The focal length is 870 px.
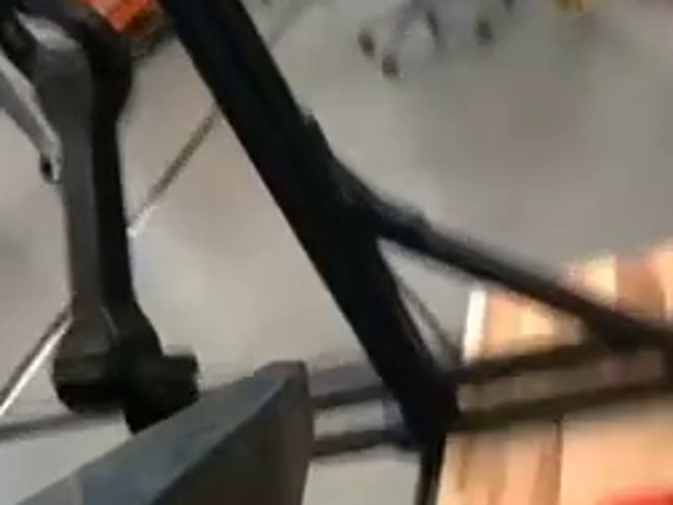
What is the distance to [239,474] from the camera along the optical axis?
8.9cm

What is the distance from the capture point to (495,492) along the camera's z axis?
634 millimetres

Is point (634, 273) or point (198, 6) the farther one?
point (634, 273)

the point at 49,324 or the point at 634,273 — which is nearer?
the point at 634,273

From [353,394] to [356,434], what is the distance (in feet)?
0.16

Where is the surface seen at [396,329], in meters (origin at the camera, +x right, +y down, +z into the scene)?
(0.047, 0.058, 0.651)

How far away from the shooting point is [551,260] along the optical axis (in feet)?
6.20

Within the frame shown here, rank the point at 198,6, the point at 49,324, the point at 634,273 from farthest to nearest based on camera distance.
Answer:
the point at 49,324 > the point at 634,273 > the point at 198,6

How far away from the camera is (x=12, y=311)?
3.42 m

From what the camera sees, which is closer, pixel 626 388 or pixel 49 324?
pixel 626 388

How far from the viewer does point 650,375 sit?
0.63 m

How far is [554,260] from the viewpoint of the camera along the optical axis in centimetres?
188.3

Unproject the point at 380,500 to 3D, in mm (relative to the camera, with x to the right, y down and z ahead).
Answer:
(37, 197, 690)

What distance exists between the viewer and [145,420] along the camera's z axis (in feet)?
2.55

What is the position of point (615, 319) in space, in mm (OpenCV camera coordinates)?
(200, 48, 593)

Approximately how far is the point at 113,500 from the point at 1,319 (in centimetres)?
354.3

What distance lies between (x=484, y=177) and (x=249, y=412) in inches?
89.09

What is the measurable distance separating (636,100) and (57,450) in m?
1.86

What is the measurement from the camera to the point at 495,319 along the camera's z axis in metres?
0.78

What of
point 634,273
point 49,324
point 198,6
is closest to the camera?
point 198,6

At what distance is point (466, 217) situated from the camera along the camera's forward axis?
2.20 metres

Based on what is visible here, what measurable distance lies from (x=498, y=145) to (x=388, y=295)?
72.81 inches
